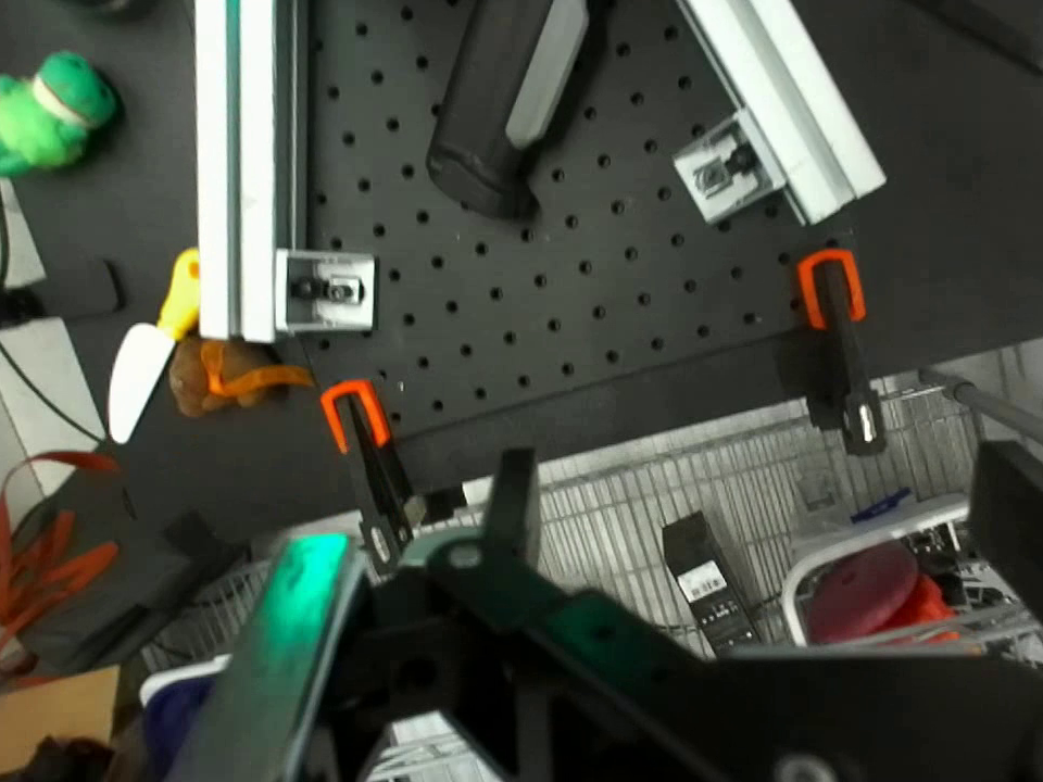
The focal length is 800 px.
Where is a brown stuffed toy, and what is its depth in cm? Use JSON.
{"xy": [222, 373], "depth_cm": 43.7}
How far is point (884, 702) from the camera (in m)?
0.09
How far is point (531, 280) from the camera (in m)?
0.43
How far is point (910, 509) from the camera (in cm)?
103.1
